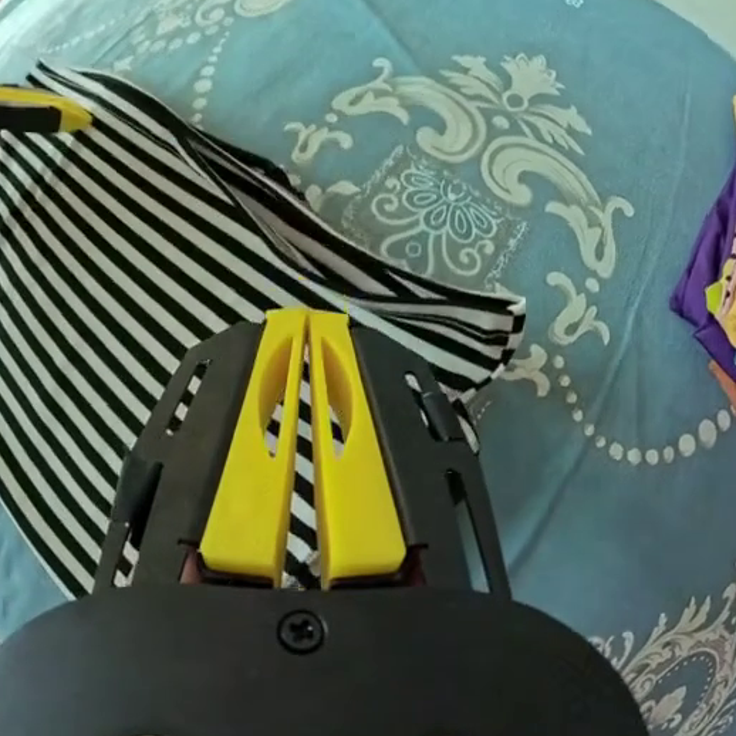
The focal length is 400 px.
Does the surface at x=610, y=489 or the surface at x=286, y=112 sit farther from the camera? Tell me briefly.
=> The surface at x=286, y=112 sits farther back.
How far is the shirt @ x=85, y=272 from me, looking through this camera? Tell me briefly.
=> Its depth is about 29.1 cm.
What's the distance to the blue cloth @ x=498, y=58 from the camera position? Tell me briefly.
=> Looks like 32.1 cm.
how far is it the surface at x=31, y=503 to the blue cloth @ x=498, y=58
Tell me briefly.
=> It's about 61.6 cm.
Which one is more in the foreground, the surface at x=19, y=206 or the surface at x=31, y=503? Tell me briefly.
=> Pretty sure it's the surface at x=31, y=503.
